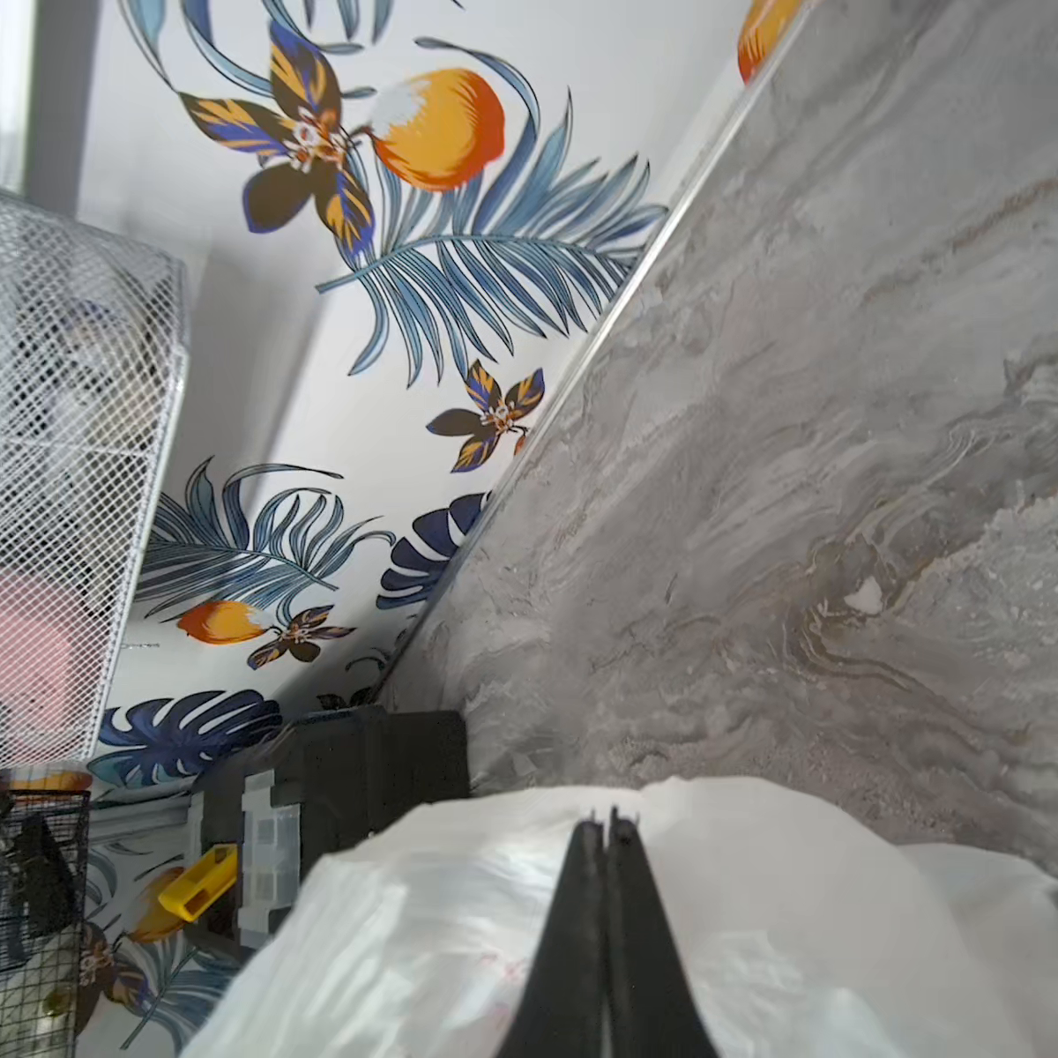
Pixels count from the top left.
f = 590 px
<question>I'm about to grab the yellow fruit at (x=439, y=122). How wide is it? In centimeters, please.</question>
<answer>8.7 centimeters</answer>
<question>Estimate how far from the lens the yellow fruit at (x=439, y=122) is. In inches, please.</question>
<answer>15.5 inches</answer>
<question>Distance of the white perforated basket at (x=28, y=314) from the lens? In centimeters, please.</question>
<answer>33.3 centimeters</answer>
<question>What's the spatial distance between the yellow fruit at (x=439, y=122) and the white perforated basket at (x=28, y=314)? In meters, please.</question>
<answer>0.262 meters</answer>
